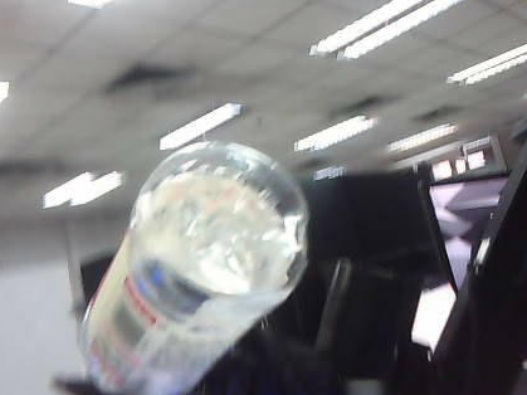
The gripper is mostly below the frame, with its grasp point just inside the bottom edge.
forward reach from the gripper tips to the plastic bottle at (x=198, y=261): 8.6 centimetres
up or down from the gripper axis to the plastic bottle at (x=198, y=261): down
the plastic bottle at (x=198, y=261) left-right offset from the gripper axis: left 2.8 centimetres
